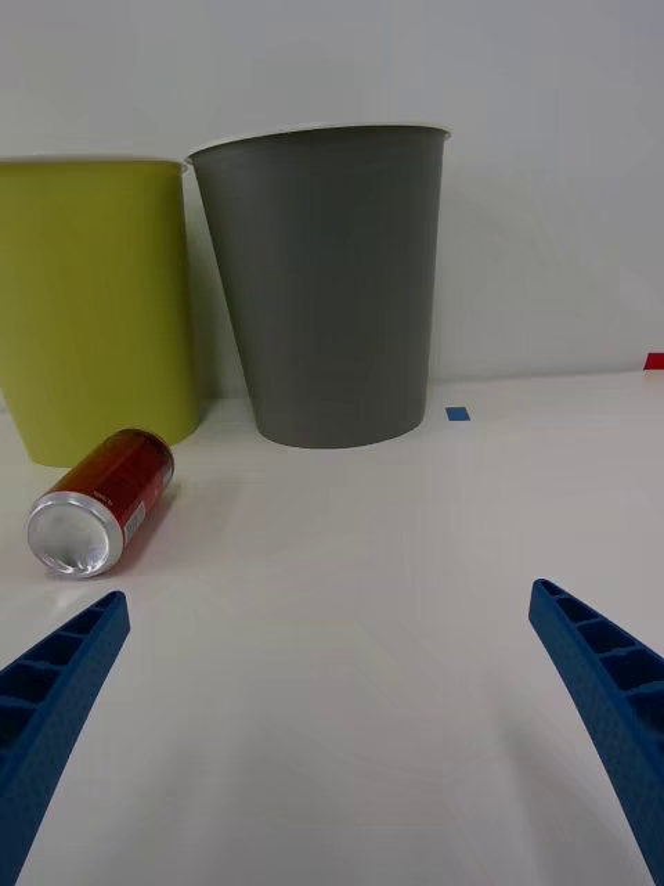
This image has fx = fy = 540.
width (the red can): 5.2 centimetres
